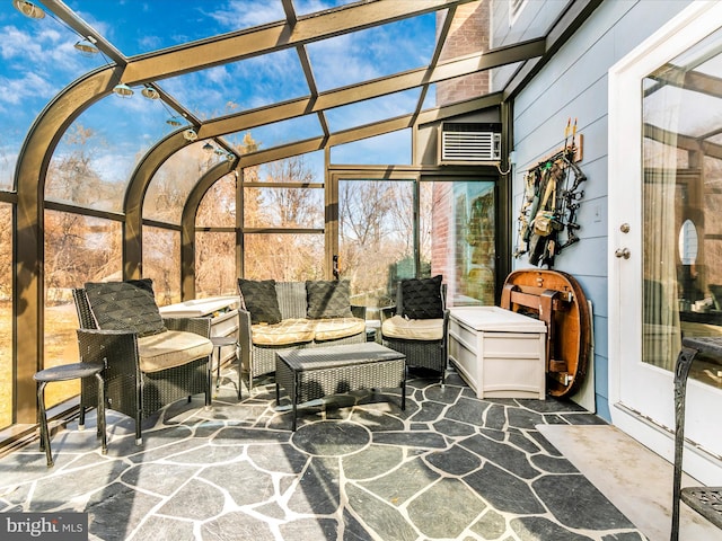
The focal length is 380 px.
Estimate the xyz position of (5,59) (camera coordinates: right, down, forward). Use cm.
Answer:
(-204, -121, 216)

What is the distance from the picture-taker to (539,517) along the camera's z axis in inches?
65.1

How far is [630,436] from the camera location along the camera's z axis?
2.43 metres

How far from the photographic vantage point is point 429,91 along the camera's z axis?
4207 millimetres

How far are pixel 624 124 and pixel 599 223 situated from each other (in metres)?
0.69

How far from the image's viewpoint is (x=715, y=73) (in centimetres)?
189

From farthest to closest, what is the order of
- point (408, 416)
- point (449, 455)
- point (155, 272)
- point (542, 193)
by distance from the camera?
point (155, 272)
point (542, 193)
point (408, 416)
point (449, 455)

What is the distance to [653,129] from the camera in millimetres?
2334

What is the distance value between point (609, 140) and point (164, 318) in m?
3.74

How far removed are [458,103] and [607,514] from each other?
4.34 meters

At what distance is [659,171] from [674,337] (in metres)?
1.00

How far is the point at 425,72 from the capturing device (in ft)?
12.2

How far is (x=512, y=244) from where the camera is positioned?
4508mm

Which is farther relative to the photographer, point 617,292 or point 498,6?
point 498,6

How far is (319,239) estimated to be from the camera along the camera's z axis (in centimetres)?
485

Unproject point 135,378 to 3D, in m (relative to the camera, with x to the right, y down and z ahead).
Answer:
(-1.40, 0.67, 2.35)

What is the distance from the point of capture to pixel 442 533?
1.55 metres

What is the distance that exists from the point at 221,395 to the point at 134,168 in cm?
231

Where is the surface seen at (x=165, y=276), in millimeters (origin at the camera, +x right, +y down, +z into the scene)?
(-2248, 71, 4328)

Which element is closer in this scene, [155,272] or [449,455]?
[449,455]

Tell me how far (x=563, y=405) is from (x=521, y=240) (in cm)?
177

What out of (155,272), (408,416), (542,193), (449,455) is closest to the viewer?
(449,455)

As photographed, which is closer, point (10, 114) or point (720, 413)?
point (720, 413)
